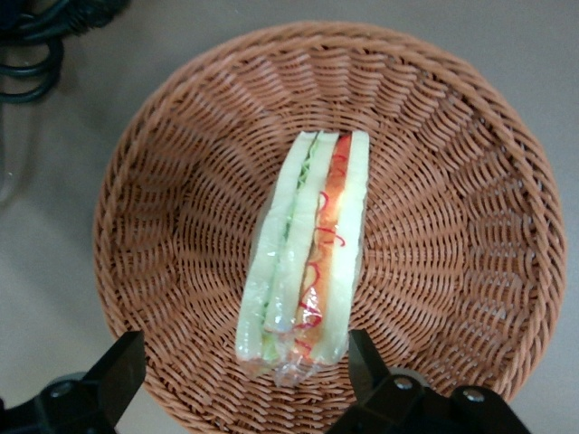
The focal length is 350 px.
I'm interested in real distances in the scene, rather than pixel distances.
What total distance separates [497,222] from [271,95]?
6.66 inches

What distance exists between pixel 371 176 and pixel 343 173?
1.86 inches

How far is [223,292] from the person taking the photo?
0.270 metres

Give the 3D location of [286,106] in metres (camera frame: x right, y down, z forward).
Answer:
(-0.004, -0.081, 0.247)

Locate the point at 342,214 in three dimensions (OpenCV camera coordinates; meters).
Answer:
(0.027, -0.004, 0.186)

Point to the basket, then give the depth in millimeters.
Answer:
(163, 227), 263 millimeters

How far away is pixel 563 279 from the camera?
201 mm

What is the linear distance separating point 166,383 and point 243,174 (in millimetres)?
160

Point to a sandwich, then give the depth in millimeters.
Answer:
(262, 325), 152 millimeters

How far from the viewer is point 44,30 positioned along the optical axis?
10.00 inches

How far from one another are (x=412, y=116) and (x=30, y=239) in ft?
1.050

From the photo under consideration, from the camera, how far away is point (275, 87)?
0.232 metres

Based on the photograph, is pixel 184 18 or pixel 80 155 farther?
pixel 80 155

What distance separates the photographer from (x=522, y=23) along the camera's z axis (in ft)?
0.772

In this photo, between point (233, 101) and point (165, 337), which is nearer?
point (233, 101)

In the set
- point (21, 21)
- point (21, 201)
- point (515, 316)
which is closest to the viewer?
point (515, 316)

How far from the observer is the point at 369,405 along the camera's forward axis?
9.4 cm

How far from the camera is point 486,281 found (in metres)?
0.235

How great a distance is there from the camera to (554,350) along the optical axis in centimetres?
26.5
